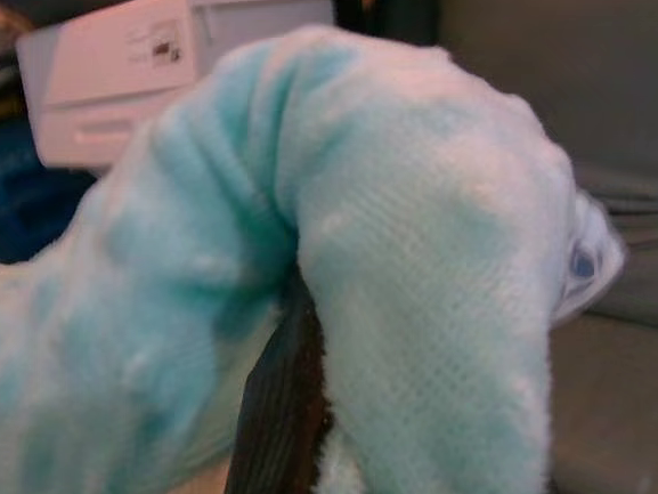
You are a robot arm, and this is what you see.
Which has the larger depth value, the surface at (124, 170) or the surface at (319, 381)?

Out of the surface at (124, 170) and the surface at (319, 381), the one further from the camera is the surface at (124, 170).

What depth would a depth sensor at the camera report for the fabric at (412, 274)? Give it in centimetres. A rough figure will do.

The fabric at (412, 274) sits 6 centimetres from the camera.

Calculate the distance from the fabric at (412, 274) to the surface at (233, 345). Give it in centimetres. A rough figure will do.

Going straight from the fabric at (412, 274) to the surface at (233, 345) covers 5 centimetres.

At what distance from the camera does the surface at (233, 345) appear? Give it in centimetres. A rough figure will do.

From the viewpoint of this photo, the surface at (233, 345) is 9 centimetres away.

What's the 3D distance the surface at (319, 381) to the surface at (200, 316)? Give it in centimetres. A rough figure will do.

Measured in 3D, the distance from the surface at (319, 381) to the surface at (200, 316) is 3 centimetres.

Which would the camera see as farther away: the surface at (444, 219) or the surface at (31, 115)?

Between the surface at (444, 219) and the surface at (31, 115), the one lying at greater depth is the surface at (31, 115).

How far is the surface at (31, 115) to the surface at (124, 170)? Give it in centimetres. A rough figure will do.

The straight-line distance between the surface at (31, 115) and the surface at (124, 170) is 81 centimetres.

